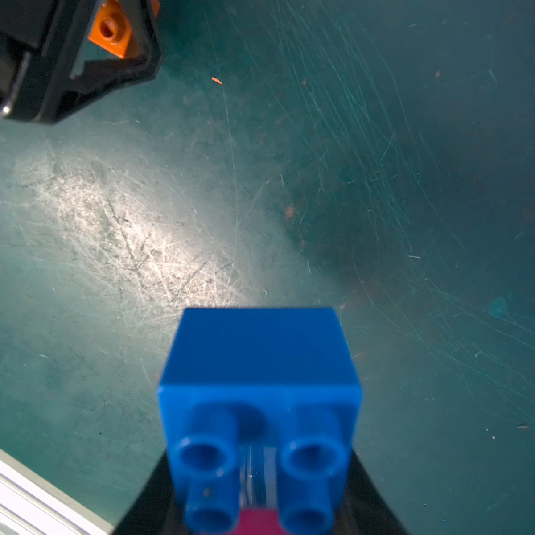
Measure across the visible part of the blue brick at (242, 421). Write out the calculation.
True size ≈ 4.0 cm
Opposite edges: (162, 421), (355, 421)
Size in pixels = 355 − 162 = 193 px
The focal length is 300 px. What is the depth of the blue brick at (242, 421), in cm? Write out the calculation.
Distance = focal length × true size / size in pixels = 300 × 4.0 / 193 = 6.2 cm
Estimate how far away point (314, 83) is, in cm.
15.9
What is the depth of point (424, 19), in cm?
14.9
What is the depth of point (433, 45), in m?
0.15
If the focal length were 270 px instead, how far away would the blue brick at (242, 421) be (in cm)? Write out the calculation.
Distance = focal length × true size / size in pixels = 270 × 4.0 / 193 = 5.6 cm
